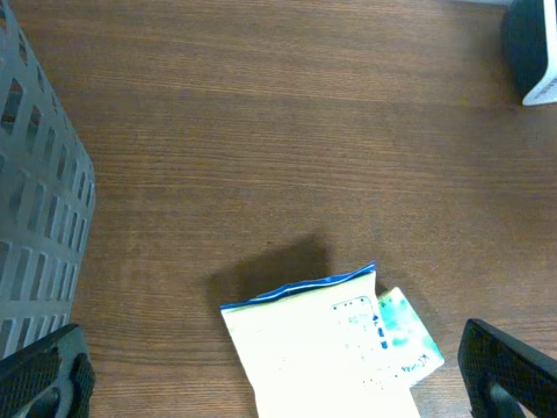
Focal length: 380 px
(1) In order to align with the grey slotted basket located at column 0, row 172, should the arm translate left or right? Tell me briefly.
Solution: My answer: left.
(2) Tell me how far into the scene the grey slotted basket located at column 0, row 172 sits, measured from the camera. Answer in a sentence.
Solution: It's 186 mm away.
